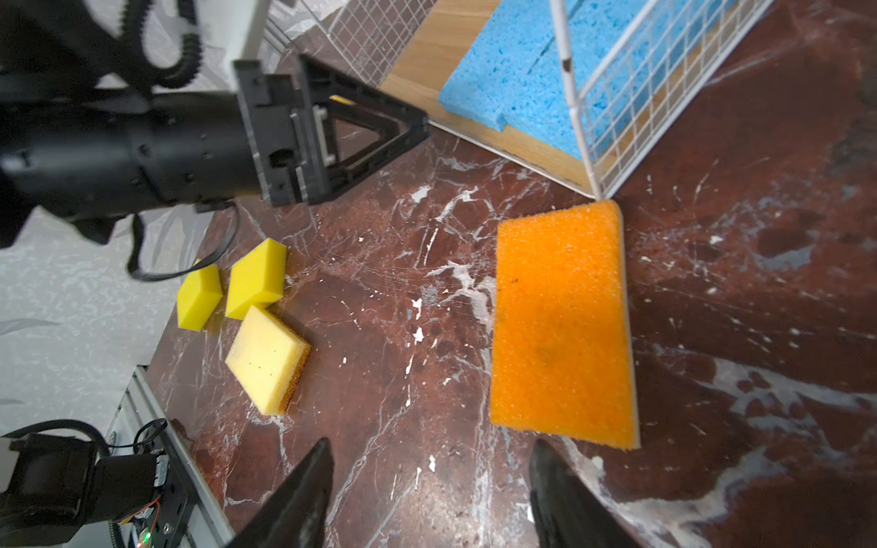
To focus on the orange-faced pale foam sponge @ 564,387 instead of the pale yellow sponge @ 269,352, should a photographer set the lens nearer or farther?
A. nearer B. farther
A
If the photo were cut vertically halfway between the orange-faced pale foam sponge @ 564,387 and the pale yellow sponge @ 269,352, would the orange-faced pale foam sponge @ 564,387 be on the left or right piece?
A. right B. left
A
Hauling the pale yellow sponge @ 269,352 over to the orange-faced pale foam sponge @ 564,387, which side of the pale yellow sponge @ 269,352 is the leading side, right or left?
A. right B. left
A
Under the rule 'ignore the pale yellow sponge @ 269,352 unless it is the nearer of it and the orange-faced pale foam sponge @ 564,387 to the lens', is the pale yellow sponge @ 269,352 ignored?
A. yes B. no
A
